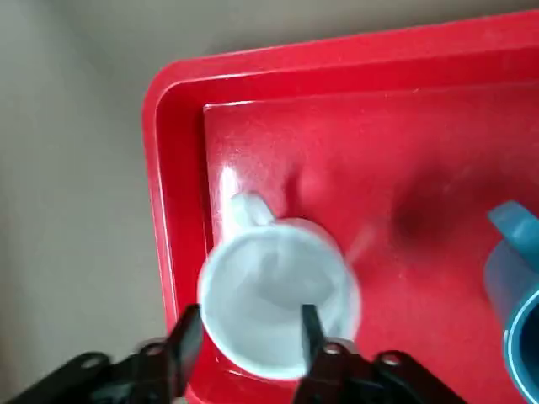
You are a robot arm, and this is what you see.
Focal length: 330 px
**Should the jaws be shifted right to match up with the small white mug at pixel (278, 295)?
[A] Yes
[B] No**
A

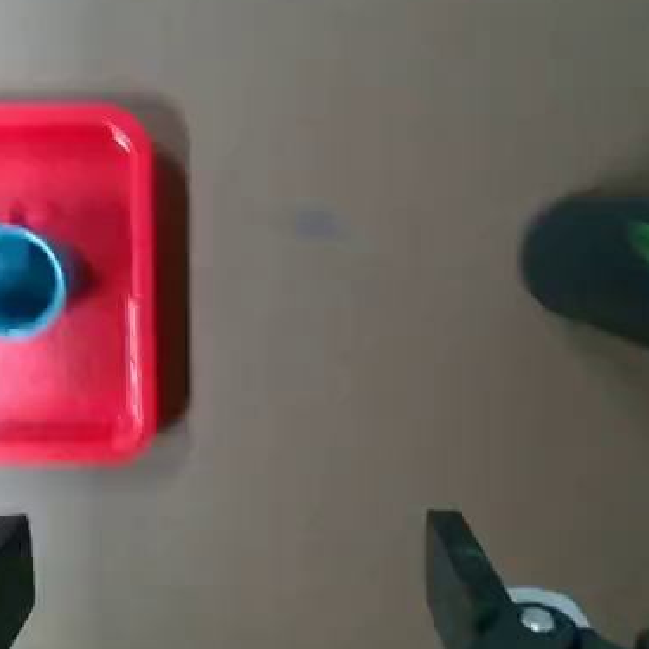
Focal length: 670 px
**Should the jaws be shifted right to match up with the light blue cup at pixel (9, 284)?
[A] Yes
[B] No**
B

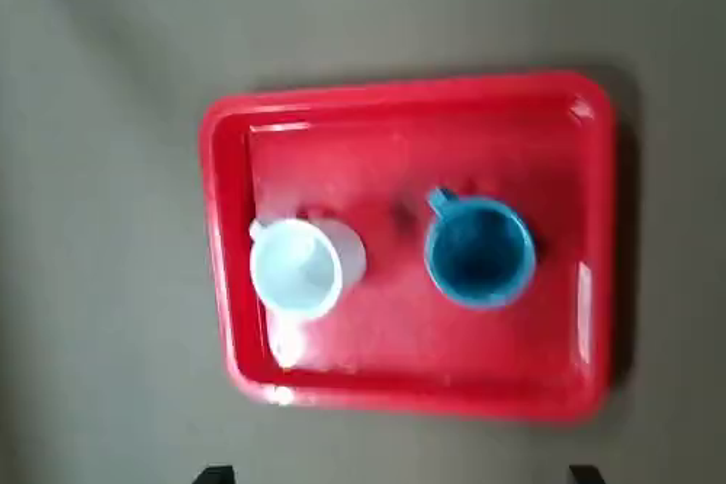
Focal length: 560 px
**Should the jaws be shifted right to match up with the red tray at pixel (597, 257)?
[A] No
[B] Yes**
B

